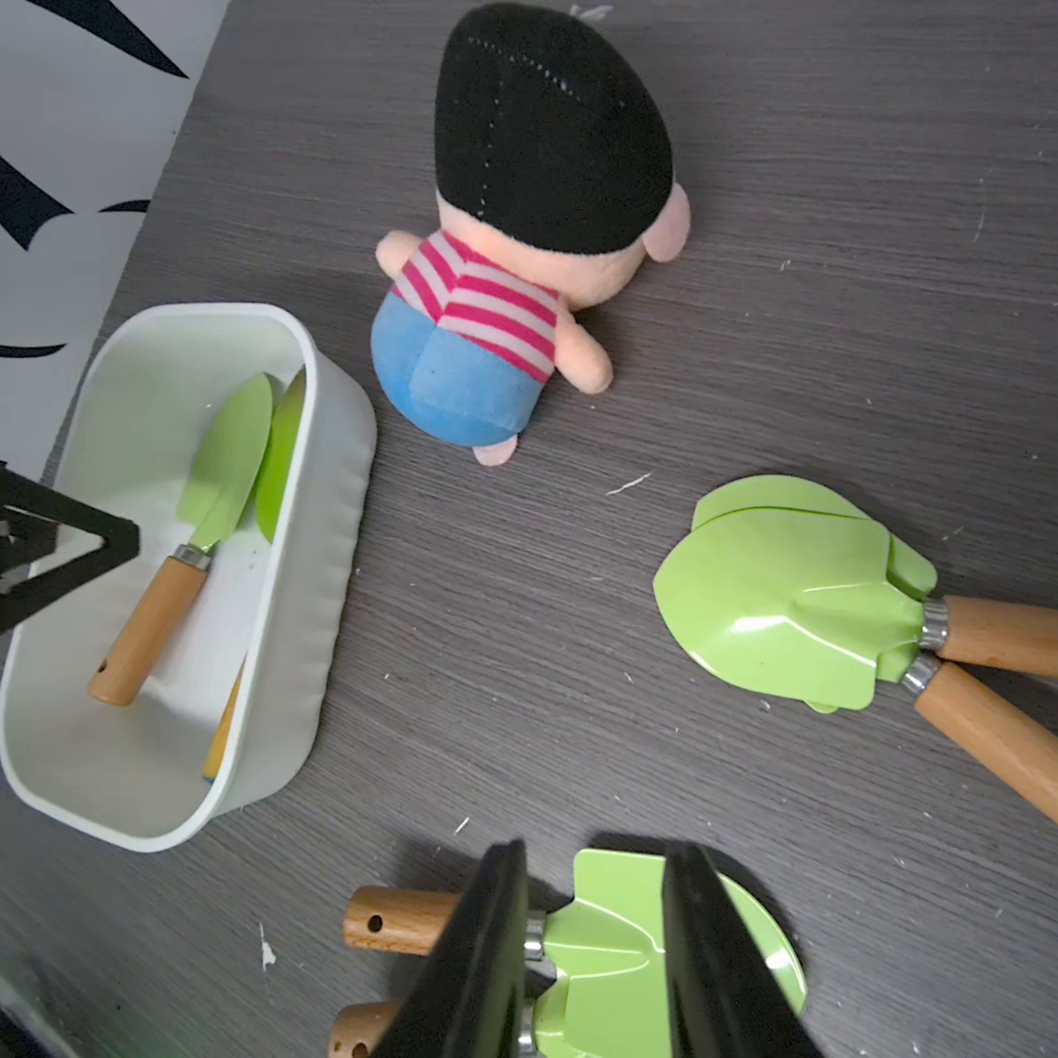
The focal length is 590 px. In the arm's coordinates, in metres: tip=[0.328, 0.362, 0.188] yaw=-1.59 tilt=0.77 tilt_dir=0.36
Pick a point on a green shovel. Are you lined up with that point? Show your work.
Green shovel: at (614, 962)
Spot straight below the gripper: (744, 758)
Error right in the picture ≈ -0.055 m
Error up in the picture ≈ -0.076 m
Picture right, in the arm's axes = (cos(yaw), sin(yaw)) = (cos(-1.59), sin(-1.59)) = (-0.019, -1.000)
Picture up, in the arm's axes = (-sin(yaw), cos(yaw)) = (1.000, -0.019)
Move = error right * picture right + error up * picture up = -0.055 * (-0.019, -1.000) + (-0.076) * (1.000, -0.019) = (-0.075, 0.056) m
Goal = tip + move = (0.328, 0.362) + (-0.075, 0.056) = (0.253, 0.418) m
Distance to move = sqrt((-0.075)^2 + 0.056^2) = 0.094 m
Lined up (within 0.02 m)? 0.094 >= 0.02, so no
